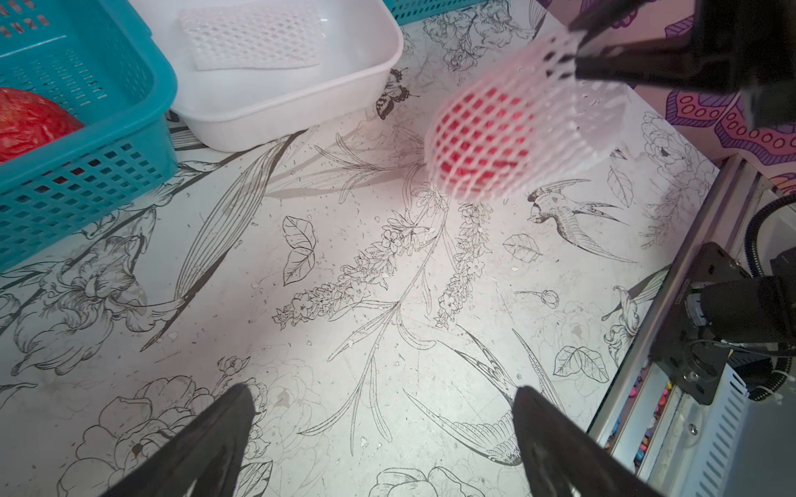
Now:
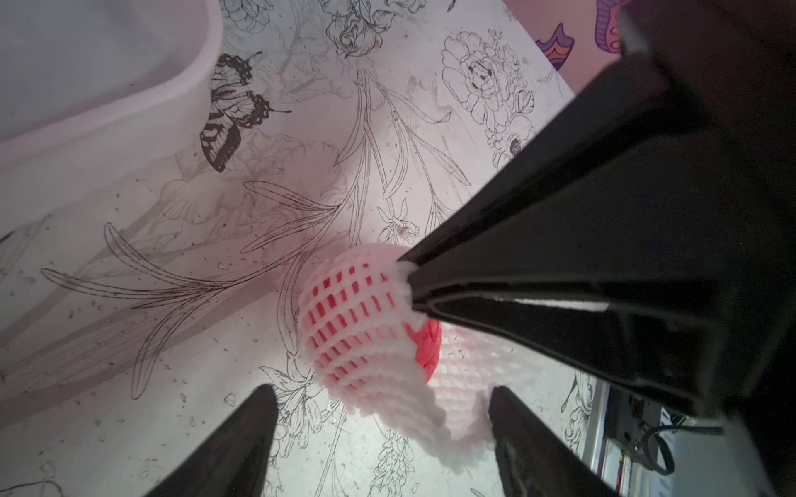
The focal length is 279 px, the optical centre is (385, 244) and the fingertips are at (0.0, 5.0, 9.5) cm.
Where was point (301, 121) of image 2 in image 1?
[424, 101]
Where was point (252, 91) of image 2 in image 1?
[401, 85]
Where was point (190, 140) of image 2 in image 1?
[372, 103]
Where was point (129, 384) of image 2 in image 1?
[338, 197]
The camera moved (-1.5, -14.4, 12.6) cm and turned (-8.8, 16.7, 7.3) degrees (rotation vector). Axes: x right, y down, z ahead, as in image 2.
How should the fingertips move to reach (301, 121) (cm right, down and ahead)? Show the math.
Match in image 1: (424, 101)
Lens distortion: small, but non-square pixels can throw off triangulation
Depth by eye ≈ 20.5 cm
Right of the camera ≈ -6.1 cm
Down from the camera ≈ -8.5 cm
From the fingertips = (right, down, depth) - fingertips = (-6.1, -8.5, 20.5) - (0.0, 5.0, 9.5) = (-6.1, -13.5, 11.0) cm
Is that point where the fingertips would close? no
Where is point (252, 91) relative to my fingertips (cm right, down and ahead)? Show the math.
Match in image 1: (401, 85)
Lens distortion: small, but non-square pixels can throw off triangulation
Depth by eye ≈ 19.4 cm
Right of the camera ≈ -9.2 cm
Down from the camera ≈ -9.9 cm
From the fingertips = (right, down, depth) - fingertips = (-9.2, -9.9, 19.4) - (0.0, 5.0, 9.5) = (-9.2, -14.9, 9.9) cm
Is that point where the fingertips would close? no
